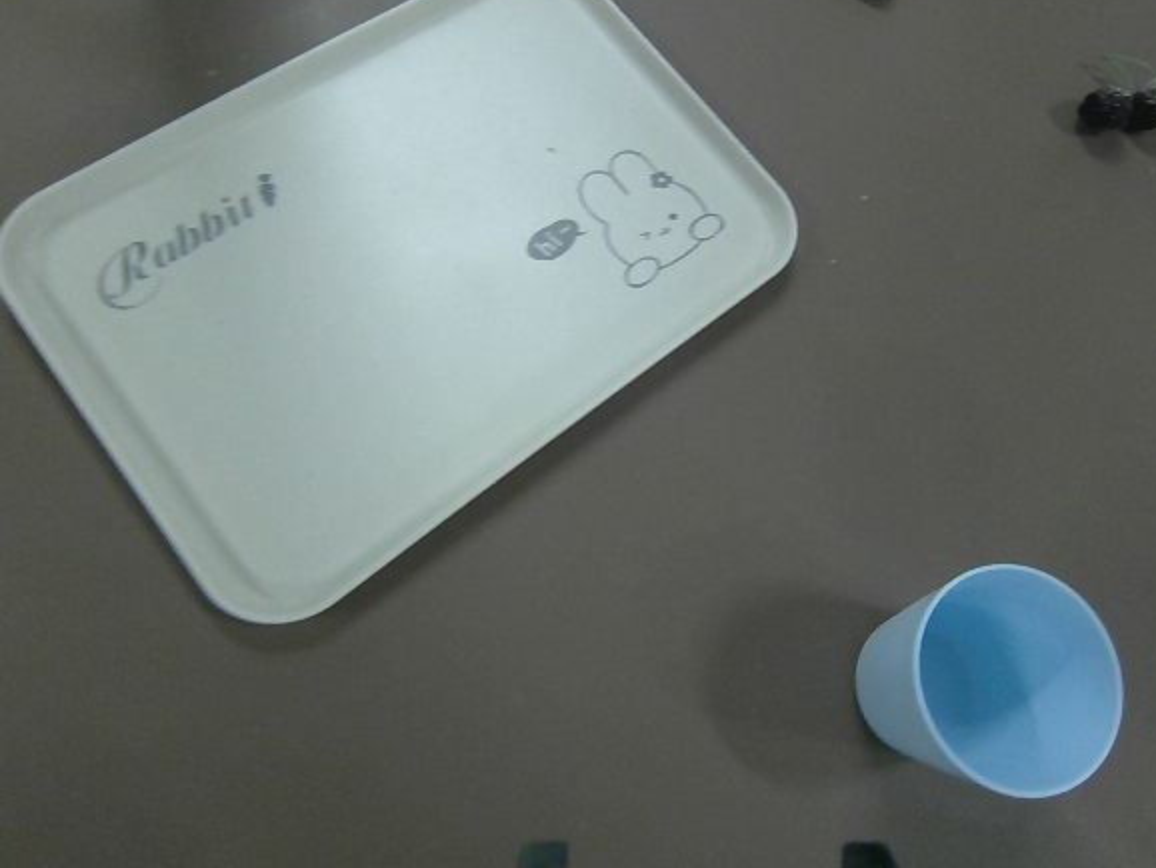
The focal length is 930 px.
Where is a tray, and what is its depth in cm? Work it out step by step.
Location: (361, 347)
Edges: (108, 455), (654, 49)
Size in pixels = √((654 − 108)² + (455 − 49)²) = 680 px
Actual size ≈ 31.4 cm
Distance = focal length × actual size / size in pixels = 930 × 31.4 / 680 = 42.9 cm
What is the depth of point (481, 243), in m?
0.431
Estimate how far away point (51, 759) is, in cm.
33.5
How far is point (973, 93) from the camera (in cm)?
51.0
